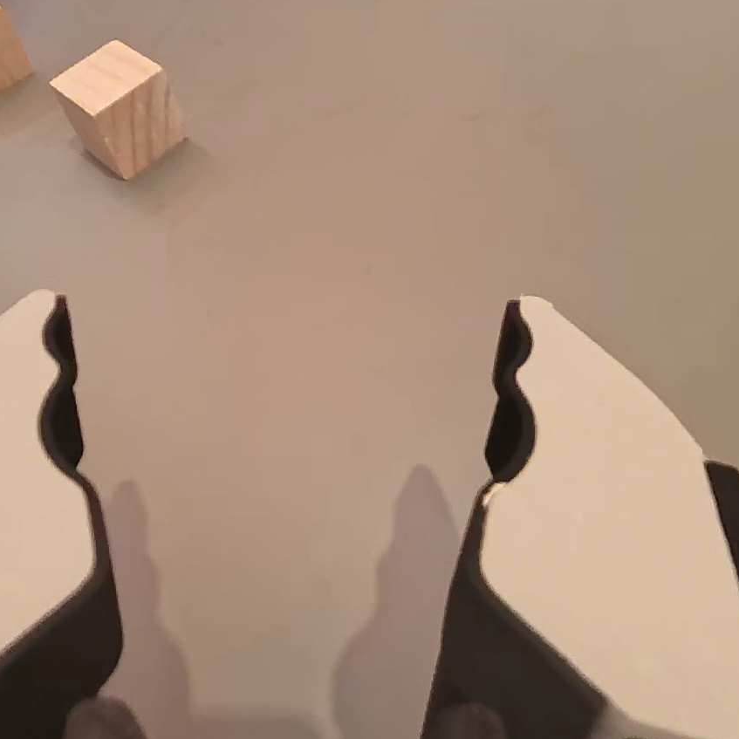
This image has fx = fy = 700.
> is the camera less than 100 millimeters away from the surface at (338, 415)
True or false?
False
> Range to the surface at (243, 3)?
Around 382 millimeters
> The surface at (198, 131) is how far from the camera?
Around 328 millimeters
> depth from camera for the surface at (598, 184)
Around 288 millimeters
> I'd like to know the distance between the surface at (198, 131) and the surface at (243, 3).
Around 107 millimeters
